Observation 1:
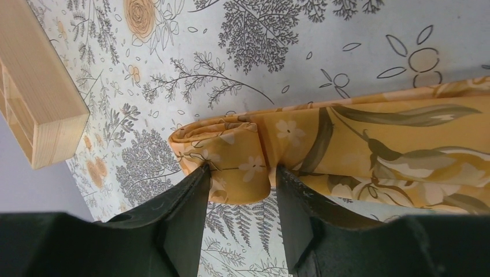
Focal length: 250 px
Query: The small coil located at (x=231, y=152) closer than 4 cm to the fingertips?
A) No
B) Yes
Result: B
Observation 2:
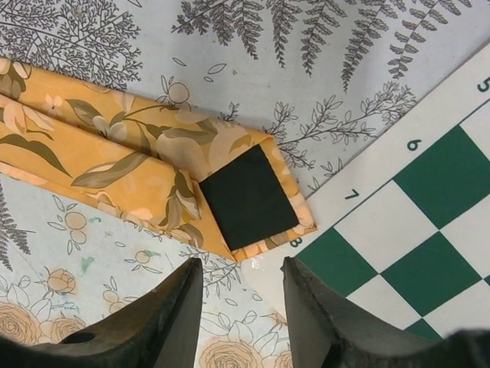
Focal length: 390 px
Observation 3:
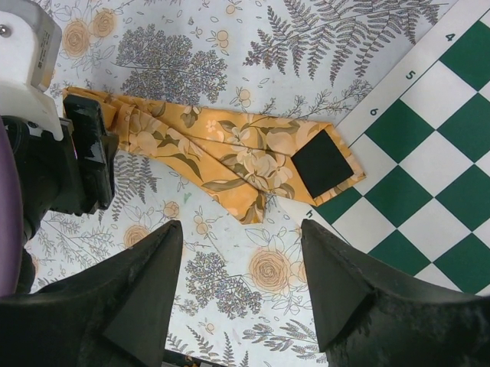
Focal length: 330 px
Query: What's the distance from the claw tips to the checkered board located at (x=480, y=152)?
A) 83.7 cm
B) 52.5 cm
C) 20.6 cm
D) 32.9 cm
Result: C
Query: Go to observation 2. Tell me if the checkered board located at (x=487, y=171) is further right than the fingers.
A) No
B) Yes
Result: B
